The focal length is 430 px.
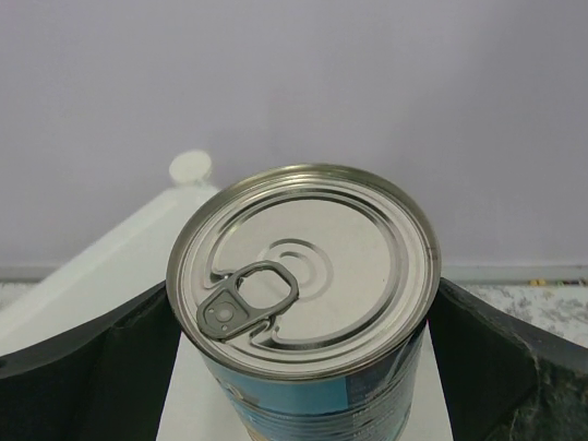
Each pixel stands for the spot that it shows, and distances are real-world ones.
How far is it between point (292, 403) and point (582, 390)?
77 millimetres

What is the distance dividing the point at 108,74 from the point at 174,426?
0.321 m

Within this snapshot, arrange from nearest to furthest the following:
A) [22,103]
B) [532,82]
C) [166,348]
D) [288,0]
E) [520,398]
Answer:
[520,398] → [166,348] → [288,0] → [532,82] → [22,103]

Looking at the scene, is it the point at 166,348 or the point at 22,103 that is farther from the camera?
the point at 22,103

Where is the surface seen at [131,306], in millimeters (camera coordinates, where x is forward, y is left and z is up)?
(115, 43, -23)

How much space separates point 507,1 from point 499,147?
0.523 ft

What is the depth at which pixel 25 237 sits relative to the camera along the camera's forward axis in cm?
65.3

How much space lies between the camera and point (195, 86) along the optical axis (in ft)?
1.347

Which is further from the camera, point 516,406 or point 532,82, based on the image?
point 532,82

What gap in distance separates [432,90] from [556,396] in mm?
372

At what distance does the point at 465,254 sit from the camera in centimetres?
61.1

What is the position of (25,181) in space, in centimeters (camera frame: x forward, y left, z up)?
(54.3, 33.7, 4.8)

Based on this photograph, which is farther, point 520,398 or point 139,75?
point 139,75

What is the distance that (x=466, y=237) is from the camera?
57.7cm

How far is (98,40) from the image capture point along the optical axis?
0.379 meters

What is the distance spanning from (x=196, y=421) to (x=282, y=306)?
154 millimetres

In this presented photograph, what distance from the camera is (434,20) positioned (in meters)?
0.342

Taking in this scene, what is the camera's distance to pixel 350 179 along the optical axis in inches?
5.75

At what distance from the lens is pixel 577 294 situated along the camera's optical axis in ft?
1.884

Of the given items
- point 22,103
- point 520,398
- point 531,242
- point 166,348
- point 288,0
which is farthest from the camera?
point 531,242

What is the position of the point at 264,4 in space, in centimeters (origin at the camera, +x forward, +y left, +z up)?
(34.3, 2.3, 17.1)

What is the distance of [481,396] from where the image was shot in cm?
9.7

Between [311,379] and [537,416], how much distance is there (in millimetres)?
54
